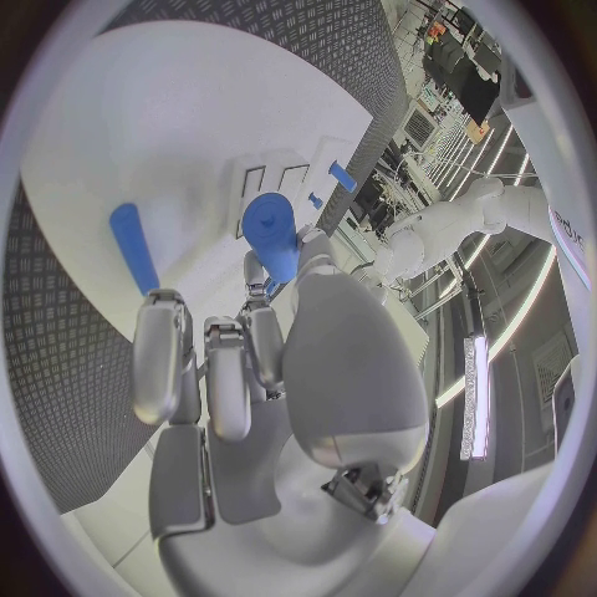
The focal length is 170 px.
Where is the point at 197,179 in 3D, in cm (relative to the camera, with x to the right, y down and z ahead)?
(-5.7, -5.7, 8.1)

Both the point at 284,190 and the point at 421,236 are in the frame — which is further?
the point at 421,236

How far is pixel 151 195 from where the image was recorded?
6.2cm

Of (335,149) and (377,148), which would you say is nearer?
(335,149)

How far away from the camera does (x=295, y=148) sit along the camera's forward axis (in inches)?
5.27

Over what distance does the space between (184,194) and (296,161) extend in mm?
95

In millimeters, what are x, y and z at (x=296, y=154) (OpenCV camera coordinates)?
(4, -107, 135)

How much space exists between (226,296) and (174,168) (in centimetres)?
17.1

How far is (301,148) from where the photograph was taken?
140 mm

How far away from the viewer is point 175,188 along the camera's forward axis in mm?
73

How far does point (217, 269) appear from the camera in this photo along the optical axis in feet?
0.53

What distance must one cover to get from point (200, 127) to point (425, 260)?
1.375 feet

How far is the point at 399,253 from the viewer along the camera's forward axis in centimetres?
30.8

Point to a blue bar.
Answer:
(132, 246)

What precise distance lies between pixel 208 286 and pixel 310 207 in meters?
0.19

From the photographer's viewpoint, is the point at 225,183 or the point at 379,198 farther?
the point at 379,198

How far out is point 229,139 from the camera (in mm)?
80

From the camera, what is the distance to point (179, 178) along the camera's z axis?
7.1 centimetres
